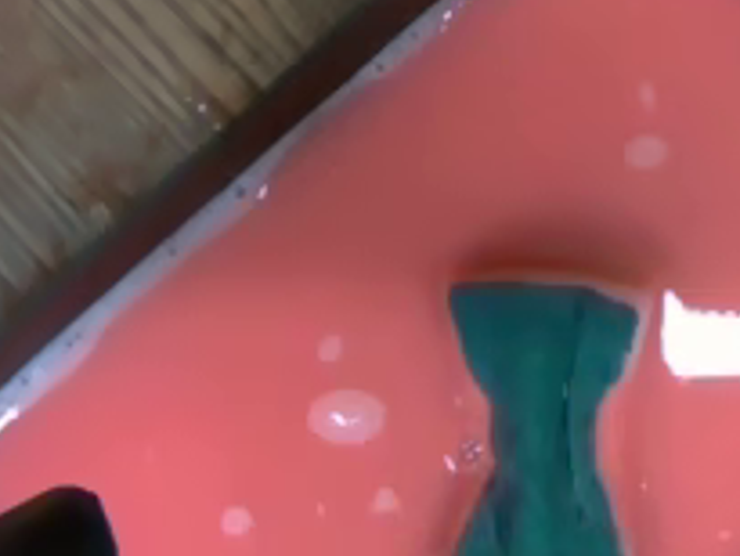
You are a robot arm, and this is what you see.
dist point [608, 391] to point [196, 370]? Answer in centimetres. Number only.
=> 10.4
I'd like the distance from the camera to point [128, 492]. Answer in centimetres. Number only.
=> 32.8
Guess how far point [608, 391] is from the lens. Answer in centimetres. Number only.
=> 30.6
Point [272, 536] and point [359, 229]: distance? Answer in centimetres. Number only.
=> 8.1
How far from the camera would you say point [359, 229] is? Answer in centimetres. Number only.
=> 31.0
